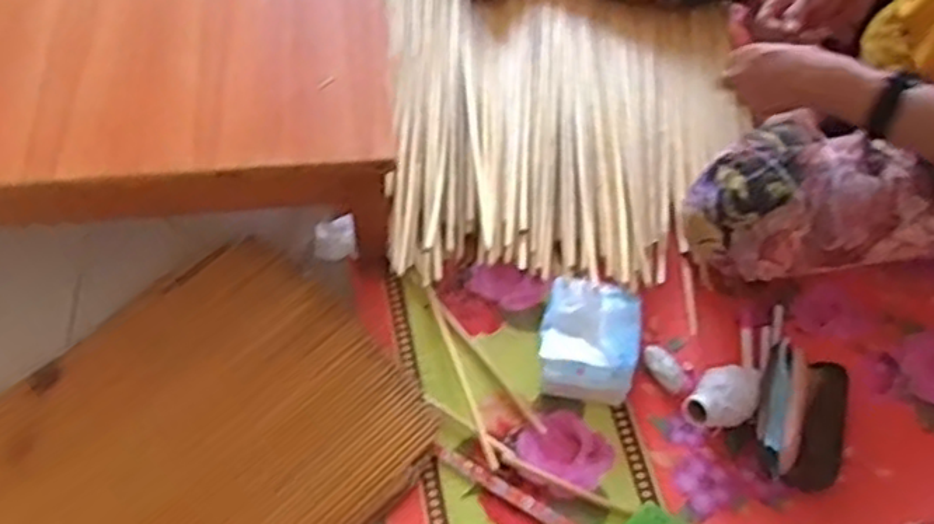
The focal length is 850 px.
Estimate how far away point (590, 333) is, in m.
0.991
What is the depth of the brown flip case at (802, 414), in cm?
97.2
